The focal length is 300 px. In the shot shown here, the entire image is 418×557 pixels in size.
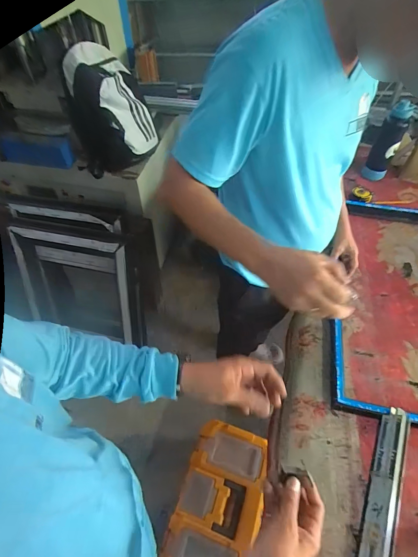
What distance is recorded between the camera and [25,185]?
1.341 meters

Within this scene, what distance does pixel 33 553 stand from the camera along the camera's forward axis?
0.241 metres

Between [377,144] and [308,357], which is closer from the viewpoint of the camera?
[308,357]

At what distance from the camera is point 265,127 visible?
52.1 cm

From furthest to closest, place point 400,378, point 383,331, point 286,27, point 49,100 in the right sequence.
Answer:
1. point 49,100
2. point 383,331
3. point 400,378
4. point 286,27

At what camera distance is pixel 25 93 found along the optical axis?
1.194m

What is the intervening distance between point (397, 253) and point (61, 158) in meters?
1.357

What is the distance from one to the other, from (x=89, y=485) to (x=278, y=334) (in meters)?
1.385

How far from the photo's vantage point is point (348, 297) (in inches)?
17.30

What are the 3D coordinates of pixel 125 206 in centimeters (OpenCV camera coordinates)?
(-37.5, -32.4, 136.1)

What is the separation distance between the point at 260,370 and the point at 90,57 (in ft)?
4.128

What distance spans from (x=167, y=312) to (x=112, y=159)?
2.966ft

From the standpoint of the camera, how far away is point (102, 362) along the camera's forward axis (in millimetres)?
469

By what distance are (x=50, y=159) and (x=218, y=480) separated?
1429mm

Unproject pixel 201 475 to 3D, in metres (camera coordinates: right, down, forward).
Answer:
(-0.027, 0.714, 1.101)

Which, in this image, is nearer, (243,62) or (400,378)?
(243,62)

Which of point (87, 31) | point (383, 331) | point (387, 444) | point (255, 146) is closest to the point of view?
point (255, 146)

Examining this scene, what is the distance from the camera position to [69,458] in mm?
344

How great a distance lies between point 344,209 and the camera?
2.882 feet

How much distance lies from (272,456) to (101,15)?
2.000m

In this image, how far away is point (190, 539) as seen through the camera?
985 mm

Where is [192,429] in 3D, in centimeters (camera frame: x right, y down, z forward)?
(-7.4, 69.8, 139.9)

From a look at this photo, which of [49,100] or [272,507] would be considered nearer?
[272,507]
